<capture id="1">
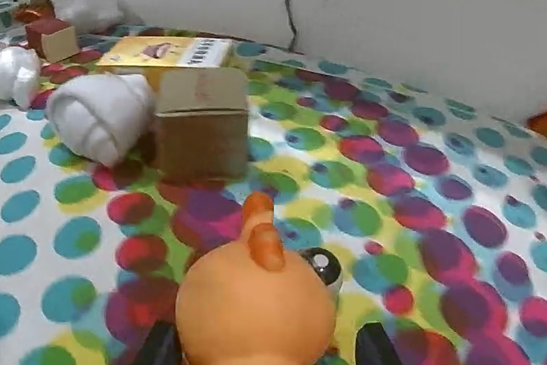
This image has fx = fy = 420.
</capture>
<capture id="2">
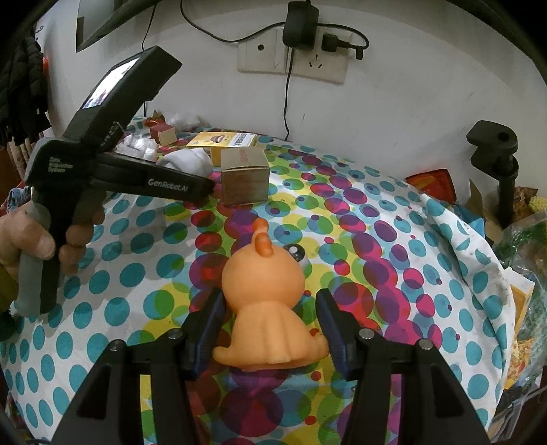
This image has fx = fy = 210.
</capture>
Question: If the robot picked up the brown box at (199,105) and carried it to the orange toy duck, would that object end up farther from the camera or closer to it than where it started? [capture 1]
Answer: Closer.

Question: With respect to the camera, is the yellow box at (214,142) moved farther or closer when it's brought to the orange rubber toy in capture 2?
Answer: Closer.

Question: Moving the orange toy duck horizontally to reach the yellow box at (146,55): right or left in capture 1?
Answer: Left.

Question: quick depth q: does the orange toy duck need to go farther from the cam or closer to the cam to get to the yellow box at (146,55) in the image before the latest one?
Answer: Farther.

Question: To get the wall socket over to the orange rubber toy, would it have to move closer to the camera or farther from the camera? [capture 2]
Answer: Closer.

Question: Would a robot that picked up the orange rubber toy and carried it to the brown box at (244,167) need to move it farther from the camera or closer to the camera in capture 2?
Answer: Farther.

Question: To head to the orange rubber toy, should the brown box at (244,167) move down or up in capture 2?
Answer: Down.

